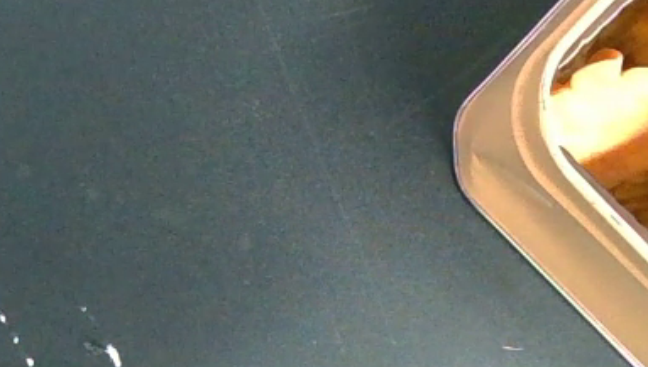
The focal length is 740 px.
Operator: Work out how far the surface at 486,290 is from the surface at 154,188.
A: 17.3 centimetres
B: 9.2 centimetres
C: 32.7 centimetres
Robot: B: 9.2 centimetres
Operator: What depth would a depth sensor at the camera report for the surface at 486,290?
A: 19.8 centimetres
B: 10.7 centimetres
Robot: A: 19.8 centimetres
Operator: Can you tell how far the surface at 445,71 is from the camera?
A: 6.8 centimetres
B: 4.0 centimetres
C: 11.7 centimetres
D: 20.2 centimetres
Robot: D: 20.2 centimetres
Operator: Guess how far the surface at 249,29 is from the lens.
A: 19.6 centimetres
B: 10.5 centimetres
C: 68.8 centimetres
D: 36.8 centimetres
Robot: A: 19.6 centimetres
